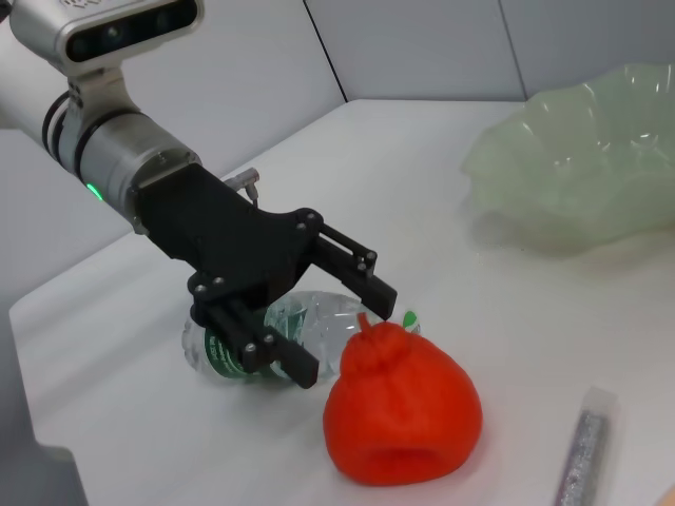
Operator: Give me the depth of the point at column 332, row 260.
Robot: 35.7cm
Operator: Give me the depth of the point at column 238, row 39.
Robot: 95.6cm
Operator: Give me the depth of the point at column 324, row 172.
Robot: 80.4cm
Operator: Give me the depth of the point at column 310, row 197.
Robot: 75.1cm
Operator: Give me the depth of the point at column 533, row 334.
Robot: 39.6cm
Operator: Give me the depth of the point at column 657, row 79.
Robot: 52.5cm
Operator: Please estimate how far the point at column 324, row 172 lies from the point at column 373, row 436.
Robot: 53.3cm
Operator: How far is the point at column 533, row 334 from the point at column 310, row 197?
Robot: 40.5cm
